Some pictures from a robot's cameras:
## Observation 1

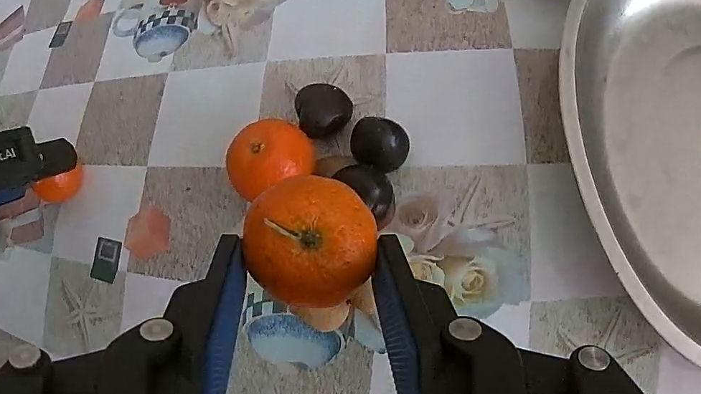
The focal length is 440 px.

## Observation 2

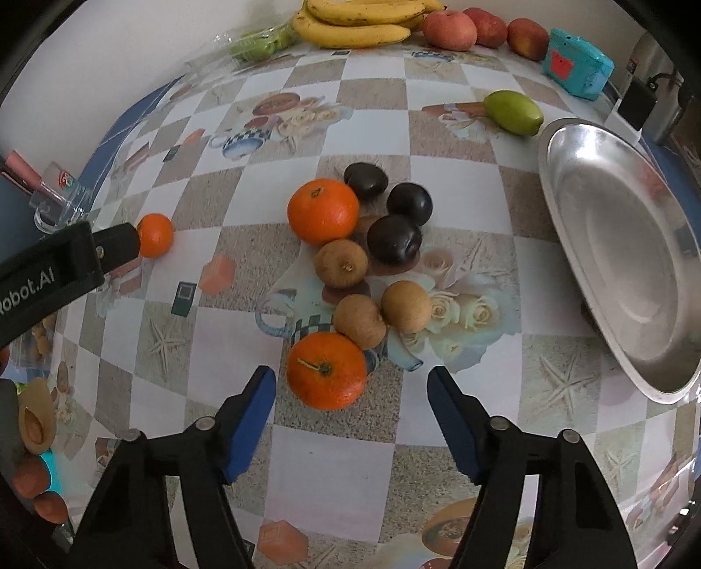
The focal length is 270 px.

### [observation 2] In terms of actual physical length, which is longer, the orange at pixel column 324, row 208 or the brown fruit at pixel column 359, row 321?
the orange

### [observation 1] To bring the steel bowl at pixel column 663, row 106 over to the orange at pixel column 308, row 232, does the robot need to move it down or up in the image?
down

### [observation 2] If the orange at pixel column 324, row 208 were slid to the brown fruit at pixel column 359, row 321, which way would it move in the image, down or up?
down

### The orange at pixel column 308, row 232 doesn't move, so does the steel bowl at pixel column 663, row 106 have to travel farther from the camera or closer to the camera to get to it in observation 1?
closer

